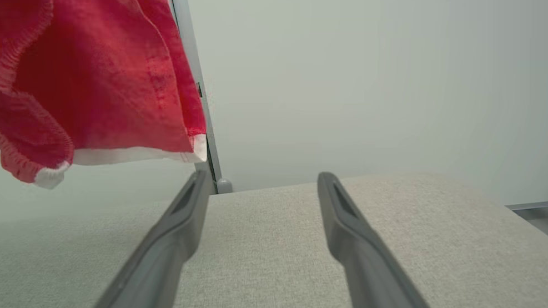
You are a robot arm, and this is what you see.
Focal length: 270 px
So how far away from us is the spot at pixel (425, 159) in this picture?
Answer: about 71.6 centimetres
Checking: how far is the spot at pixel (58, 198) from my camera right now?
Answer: about 70.6 centimetres
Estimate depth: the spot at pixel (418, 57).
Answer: about 61.6 centimetres
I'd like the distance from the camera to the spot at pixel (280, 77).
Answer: about 62.0 centimetres
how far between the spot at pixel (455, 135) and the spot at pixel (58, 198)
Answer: about 105.6 centimetres
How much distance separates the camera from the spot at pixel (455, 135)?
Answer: about 69.1 centimetres
